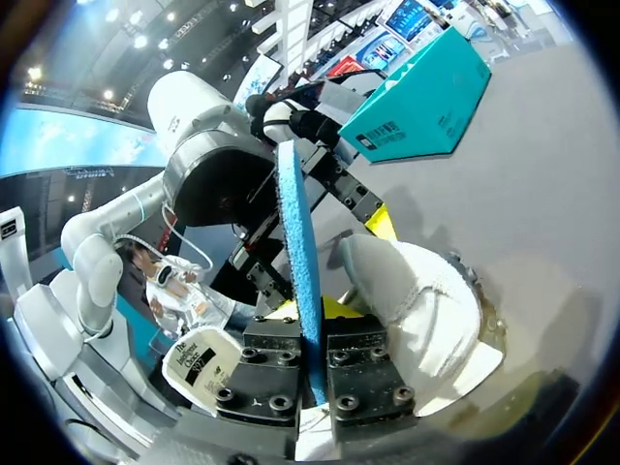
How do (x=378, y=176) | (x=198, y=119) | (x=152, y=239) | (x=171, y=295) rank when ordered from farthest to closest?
1. (x=152, y=239)
2. (x=171, y=295)
3. (x=378, y=176)
4. (x=198, y=119)

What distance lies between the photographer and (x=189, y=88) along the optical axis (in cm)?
17.3

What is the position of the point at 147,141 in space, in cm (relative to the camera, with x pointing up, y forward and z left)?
(246.5, 432.1, 503.7)

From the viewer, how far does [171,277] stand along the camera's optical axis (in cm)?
115.2

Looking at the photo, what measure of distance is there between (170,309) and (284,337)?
1.524 metres

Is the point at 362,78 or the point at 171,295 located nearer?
the point at 171,295

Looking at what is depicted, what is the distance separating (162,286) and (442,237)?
156.8cm

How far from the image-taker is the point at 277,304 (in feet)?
0.535

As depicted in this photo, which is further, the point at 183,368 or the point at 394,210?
the point at 394,210

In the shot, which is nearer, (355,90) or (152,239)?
(355,90)

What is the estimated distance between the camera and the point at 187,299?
1125mm

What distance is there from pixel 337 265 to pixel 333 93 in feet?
2.030

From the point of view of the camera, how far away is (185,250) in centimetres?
248.1

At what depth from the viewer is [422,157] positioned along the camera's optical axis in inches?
13.40

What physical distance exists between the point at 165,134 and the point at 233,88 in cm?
732.3

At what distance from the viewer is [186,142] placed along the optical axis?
0.103 meters

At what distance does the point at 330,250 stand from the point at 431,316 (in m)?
0.379

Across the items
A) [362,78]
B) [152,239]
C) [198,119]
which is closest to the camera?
[198,119]

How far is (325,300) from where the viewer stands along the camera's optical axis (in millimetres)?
103

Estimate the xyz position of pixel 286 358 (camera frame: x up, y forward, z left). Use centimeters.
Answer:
(-4.9, 6.3, 1.0)

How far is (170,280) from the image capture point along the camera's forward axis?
1142mm

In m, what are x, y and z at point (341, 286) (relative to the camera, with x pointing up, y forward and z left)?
(-0.099, 0.313, -0.043)

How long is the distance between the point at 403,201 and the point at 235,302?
4.523 ft
